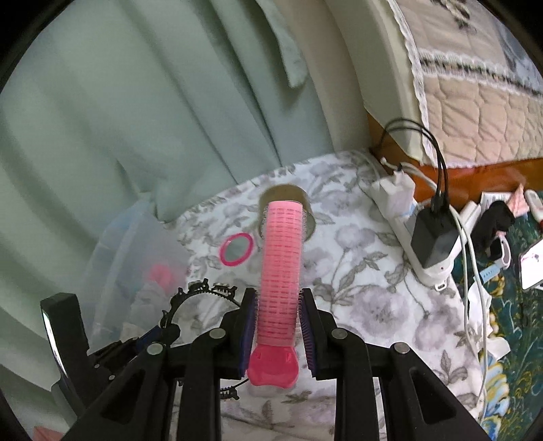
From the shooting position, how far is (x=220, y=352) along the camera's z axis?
0.07 m

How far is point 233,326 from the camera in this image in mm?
86

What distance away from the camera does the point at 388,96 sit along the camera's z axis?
0.20m

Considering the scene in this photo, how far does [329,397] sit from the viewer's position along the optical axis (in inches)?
6.71

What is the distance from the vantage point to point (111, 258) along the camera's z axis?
0.36m

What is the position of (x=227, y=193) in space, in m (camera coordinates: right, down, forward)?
(-0.114, -0.103, 0.480)

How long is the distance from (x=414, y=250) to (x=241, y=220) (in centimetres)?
31.4

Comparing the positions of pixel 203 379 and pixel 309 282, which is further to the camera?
pixel 309 282

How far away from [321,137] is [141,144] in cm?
38.3

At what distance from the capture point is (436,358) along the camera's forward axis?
0.469ft

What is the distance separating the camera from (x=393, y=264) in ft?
0.77

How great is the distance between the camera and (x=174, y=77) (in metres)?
0.26

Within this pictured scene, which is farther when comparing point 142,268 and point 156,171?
point 156,171

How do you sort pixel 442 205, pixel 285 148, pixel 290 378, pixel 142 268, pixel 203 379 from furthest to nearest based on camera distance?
pixel 285 148
pixel 142 268
pixel 442 205
pixel 290 378
pixel 203 379

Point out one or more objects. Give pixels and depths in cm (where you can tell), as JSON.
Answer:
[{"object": "white power strip", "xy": [405, 236], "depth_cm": 22.8}, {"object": "quilted cover", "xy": [468, 101]}, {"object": "patterned floor", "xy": [516, 305]}, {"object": "pink hair roller", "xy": [282, 257], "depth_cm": 11.9}]

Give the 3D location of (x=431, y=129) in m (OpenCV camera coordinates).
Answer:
(0.189, -0.131, 0.177)

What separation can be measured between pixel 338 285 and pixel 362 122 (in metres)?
0.31

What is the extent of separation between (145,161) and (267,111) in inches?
11.50
